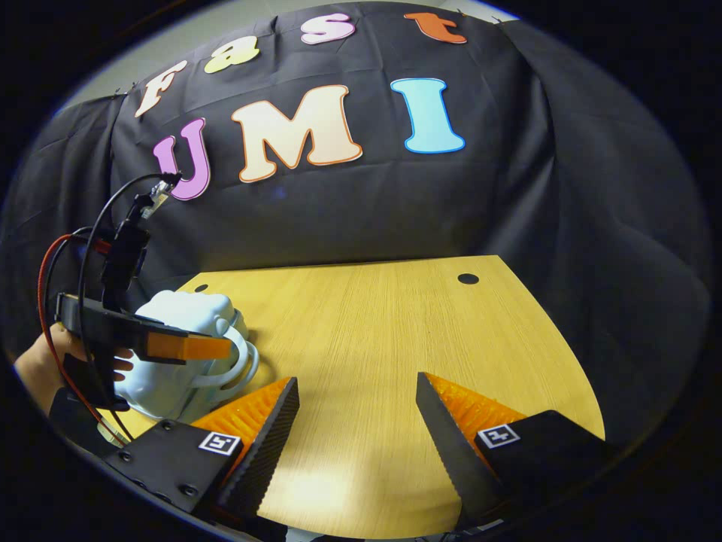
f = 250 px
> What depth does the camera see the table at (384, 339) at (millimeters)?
about 447 millimeters
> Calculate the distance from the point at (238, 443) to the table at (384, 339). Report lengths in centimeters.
about 40.5 centimeters
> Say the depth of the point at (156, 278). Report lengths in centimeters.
about 78.8 centimeters
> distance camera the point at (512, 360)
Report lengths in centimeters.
about 33.8 centimeters
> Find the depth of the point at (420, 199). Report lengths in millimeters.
about 649 millimeters
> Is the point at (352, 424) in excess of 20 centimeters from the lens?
yes
